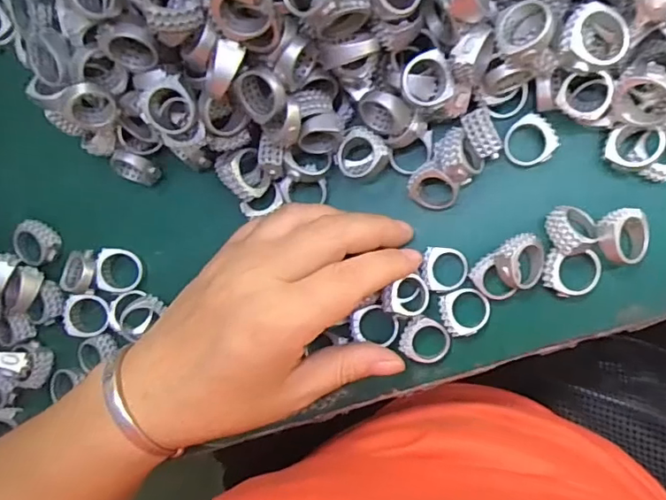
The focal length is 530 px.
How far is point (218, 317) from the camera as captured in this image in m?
0.217

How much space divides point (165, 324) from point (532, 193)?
185 mm

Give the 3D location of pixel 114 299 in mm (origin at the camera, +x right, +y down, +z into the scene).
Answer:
(-117, 27, 293)

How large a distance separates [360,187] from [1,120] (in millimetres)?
223

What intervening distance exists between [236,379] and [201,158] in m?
0.117

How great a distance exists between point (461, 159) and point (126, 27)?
151 millimetres

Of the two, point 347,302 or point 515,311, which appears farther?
point 515,311

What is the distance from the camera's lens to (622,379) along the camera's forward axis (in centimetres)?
34.2

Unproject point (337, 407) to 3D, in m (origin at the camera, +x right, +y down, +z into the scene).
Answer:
(0.003, 0.083, 0.276)

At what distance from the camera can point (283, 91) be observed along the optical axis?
0.758 feet

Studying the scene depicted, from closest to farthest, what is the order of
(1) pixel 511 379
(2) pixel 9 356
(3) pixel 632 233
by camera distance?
(3) pixel 632 233
(2) pixel 9 356
(1) pixel 511 379

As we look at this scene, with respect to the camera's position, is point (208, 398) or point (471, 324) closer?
point (208, 398)

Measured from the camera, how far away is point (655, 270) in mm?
243

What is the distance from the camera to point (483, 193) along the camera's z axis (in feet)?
0.852

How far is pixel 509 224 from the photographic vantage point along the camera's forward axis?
260 mm

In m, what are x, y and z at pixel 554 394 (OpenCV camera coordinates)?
(0.150, 0.098, 0.348)

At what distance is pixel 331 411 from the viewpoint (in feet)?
0.909

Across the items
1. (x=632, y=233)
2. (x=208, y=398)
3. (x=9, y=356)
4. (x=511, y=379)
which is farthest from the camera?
(x=511, y=379)

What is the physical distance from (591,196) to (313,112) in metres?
0.138

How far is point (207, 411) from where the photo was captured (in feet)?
0.724

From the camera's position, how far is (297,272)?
222mm

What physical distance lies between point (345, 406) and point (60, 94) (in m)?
0.200

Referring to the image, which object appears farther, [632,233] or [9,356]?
[9,356]
